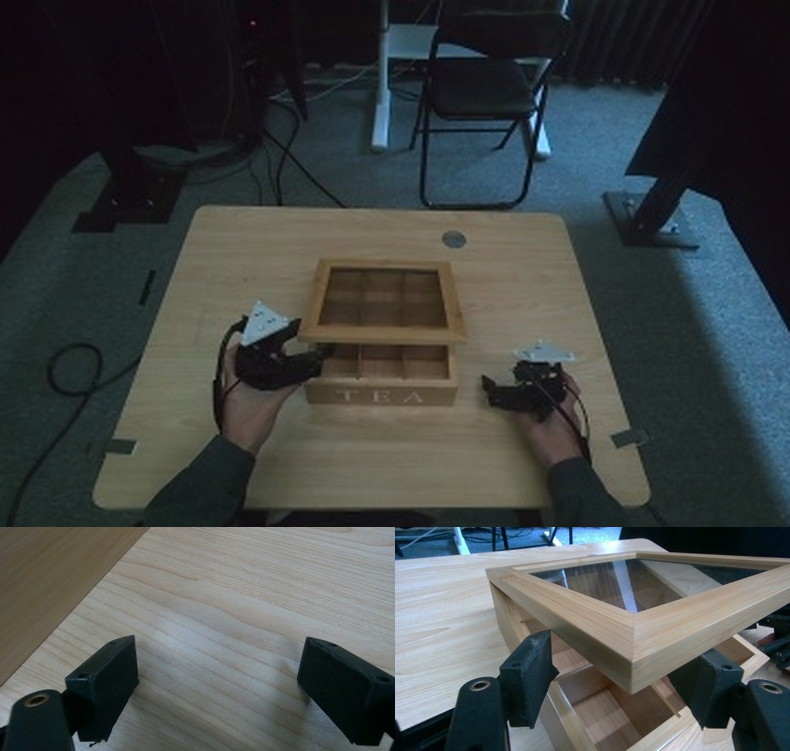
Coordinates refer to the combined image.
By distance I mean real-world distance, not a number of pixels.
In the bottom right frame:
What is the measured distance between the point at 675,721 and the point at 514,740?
0.474ft

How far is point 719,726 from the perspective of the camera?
73 millimetres

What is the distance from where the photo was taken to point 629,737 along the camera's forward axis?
7.97 inches

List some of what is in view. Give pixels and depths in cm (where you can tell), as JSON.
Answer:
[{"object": "lid", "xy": [582, 615]}, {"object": "box wall", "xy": [564, 713], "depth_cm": 13.9}]

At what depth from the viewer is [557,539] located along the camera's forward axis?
1.753m

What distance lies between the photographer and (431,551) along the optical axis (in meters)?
1.405

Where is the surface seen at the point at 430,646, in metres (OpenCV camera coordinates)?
(-0.195, 0.008, 0.241)

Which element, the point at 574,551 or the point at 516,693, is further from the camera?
the point at 574,551

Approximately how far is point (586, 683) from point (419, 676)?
0.180 metres

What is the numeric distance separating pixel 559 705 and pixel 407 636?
23.2cm

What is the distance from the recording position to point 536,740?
0.191m

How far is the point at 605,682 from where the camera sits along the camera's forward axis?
22.2cm

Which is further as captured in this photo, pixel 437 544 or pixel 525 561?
pixel 437 544

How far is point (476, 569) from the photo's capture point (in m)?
0.364

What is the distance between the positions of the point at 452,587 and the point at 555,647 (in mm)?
211

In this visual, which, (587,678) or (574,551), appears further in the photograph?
(574,551)

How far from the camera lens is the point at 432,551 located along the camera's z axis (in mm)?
1406

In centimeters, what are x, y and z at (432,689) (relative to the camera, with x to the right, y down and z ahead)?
(-16.5, 5.2, 20.7)
